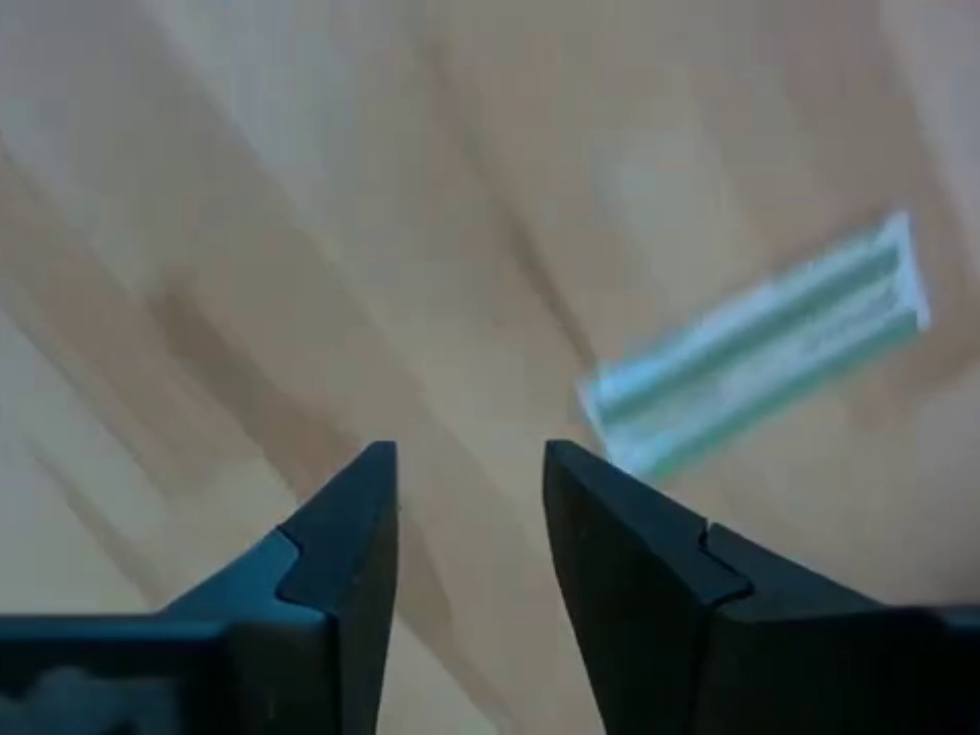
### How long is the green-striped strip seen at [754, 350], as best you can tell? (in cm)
around 9.0 centimeters

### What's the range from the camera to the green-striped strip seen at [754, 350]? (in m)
around 0.170 meters

